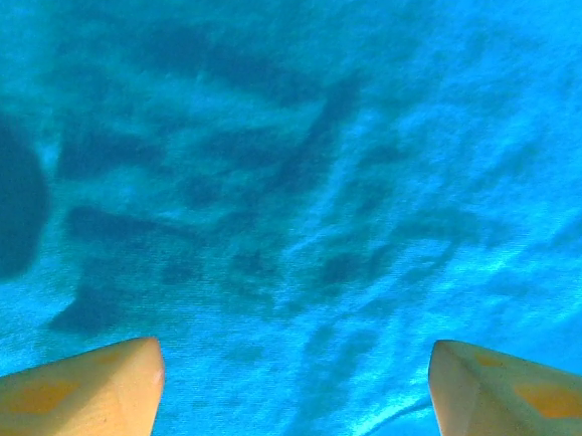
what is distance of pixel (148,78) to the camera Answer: Its depth is about 8.9 centimeters.
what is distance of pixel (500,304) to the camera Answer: Its depth is about 12.3 centimeters.
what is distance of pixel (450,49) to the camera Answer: Its depth is about 10.0 centimeters.
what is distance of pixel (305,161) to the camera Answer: Its depth is about 10.0 centimeters.
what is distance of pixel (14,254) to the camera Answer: Its depth is about 9.3 centimeters.
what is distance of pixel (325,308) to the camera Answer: Its depth is about 11.2 centimeters.
